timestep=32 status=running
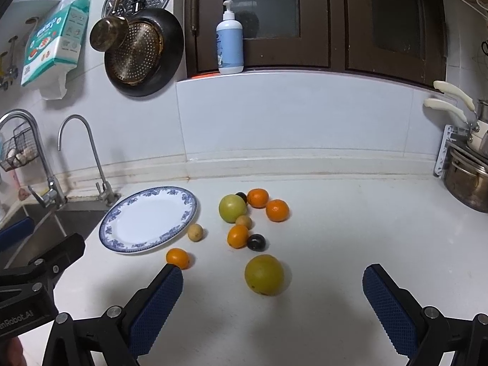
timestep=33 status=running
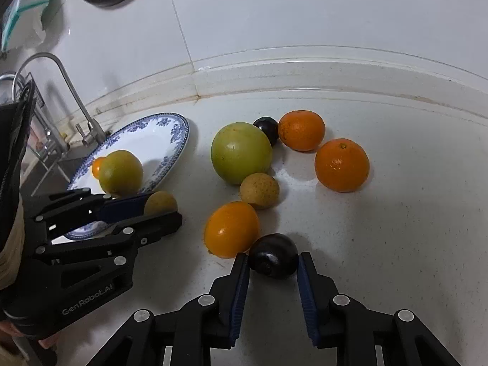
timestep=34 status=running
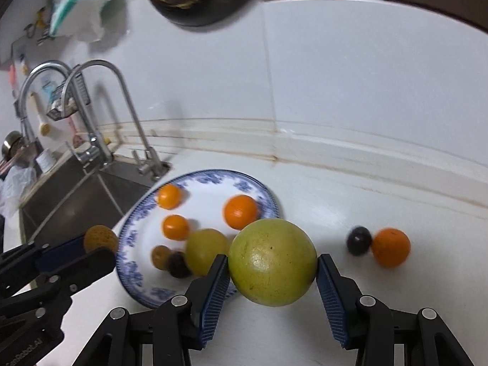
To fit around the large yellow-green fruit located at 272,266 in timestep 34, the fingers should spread 0.047m.
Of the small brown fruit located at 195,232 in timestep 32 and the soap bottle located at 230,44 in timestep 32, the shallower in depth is the small brown fruit.
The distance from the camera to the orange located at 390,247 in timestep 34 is 0.183m.
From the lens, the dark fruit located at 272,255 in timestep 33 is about 0.112m away.
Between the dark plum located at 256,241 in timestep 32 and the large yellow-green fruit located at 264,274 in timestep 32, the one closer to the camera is the large yellow-green fruit.
